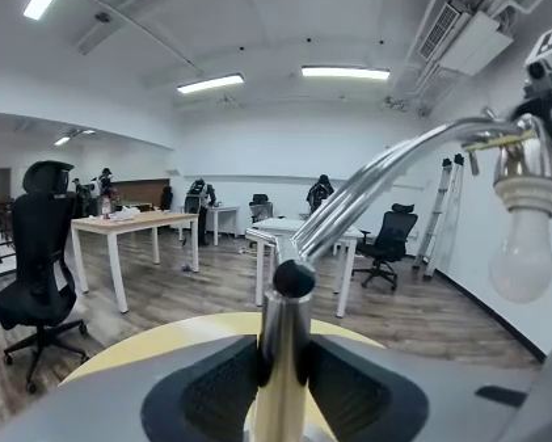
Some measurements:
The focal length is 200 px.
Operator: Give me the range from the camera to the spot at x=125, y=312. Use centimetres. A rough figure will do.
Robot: 137 centimetres
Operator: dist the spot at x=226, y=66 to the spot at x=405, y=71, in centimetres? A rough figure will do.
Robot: 307 centimetres
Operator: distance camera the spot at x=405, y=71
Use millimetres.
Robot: 2447 millimetres
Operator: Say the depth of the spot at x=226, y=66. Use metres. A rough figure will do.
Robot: 3.11 metres
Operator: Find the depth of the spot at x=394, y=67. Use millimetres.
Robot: 2469 millimetres
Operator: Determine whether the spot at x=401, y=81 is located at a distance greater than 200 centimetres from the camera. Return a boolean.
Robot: True
